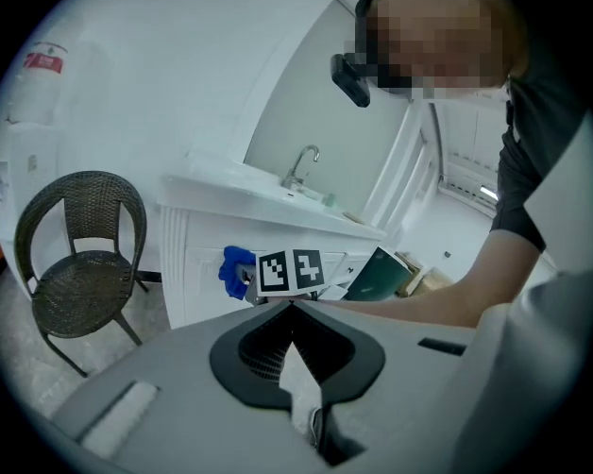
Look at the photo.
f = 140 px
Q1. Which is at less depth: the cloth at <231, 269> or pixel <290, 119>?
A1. The nearer one is the cloth at <231, 269>.

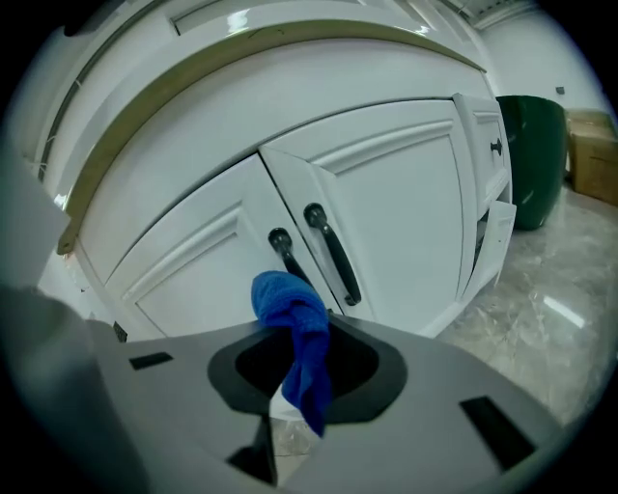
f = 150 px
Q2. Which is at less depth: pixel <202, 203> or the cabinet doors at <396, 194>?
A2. The nearer one is pixel <202, 203>.

